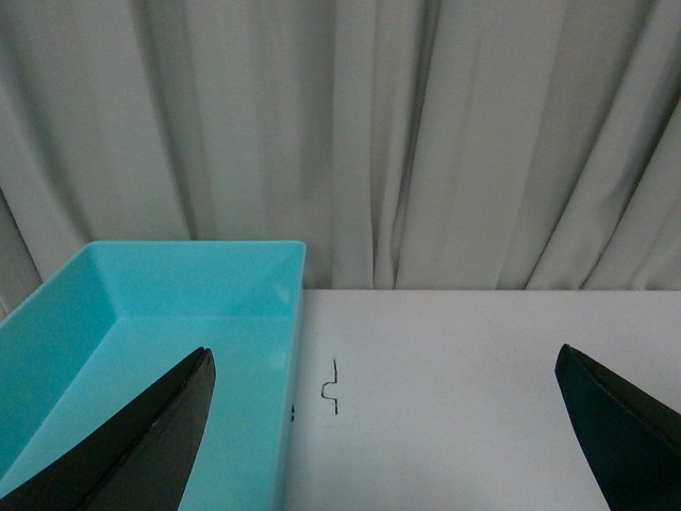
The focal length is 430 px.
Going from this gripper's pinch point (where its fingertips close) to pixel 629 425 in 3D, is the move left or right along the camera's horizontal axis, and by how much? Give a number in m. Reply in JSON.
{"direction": "right", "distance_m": 0.045}

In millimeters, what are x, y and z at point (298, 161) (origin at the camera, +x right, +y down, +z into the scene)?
(-46, -111, 471)

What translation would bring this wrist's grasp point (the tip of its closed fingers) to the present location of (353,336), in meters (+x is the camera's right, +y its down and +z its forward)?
(0.007, 0.065, 0.388)

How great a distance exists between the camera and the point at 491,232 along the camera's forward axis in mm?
505

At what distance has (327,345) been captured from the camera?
477mm

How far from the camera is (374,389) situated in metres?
0.428

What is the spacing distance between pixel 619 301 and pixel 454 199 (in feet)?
0.910

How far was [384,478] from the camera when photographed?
0.348m

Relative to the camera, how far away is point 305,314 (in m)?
0.524

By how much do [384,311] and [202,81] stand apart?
1.070 ft

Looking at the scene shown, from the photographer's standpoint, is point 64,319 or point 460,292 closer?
point 64,319

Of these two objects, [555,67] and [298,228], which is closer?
[555,67]

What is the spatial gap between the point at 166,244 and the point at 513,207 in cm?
38.7

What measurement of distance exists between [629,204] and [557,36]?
22.1 centimetres

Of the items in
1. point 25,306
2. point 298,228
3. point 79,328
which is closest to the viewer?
point 25,306

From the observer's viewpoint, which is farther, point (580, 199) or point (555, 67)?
point (580, 199)

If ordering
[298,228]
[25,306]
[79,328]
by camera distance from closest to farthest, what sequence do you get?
[25,306] → [79,328] → [298,228]

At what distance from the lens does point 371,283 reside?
555 mm

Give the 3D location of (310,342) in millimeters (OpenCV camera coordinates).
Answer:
(-34, 91, 482)

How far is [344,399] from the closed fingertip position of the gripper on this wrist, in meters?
0.334

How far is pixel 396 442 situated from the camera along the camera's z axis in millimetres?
377

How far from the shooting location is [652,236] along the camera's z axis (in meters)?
0.505

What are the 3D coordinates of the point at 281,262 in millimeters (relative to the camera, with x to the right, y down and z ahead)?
(-64, 1, 467)

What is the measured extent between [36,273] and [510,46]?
1.994ft

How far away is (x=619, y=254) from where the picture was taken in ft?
1.731

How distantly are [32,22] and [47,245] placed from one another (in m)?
0.246

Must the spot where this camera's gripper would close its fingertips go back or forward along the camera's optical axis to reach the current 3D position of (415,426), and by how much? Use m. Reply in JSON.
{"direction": "forward", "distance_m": 0.289}
